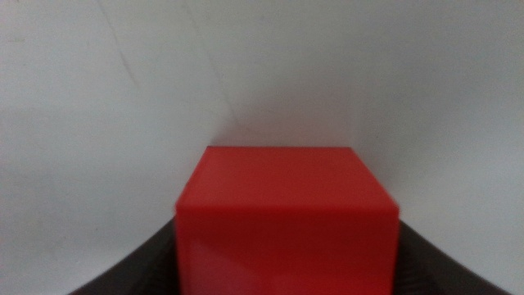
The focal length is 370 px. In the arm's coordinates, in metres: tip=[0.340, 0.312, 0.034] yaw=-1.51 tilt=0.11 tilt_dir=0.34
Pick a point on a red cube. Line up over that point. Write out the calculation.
Red cube: pixel (286, 214)
Going straight down, the gripper lands at: (281, 217)
Offset right in the picture ≈ -0.001 m
Offset up in the picture ≈ 0.023 m
Picture right, in the arm's axes = (cos(yaw), sin(yaw)) = (cos(-1.51), sin(-1.51)) = (0.061, -0.998)
Picture up, in the arm's axes = (-sin(yaw), cos(yaw)) = (0.998, 0.061)
Move = offset right * picture right + offset up * picture up = -0.001 * (0.061, -0.998) + 0.023 * (0.998, 0.061) = (0.023, 0.002) m
New position = tip + move = (0.340, 0.312) + (0.023, 0.002) = (0.363, 0.314) m
Distance to move = sqrt(0.023^2 + 0.002^2) = 0.023 m
Lined up to begin with (within 0.02 m)? 0.023 >= 0.02, so no
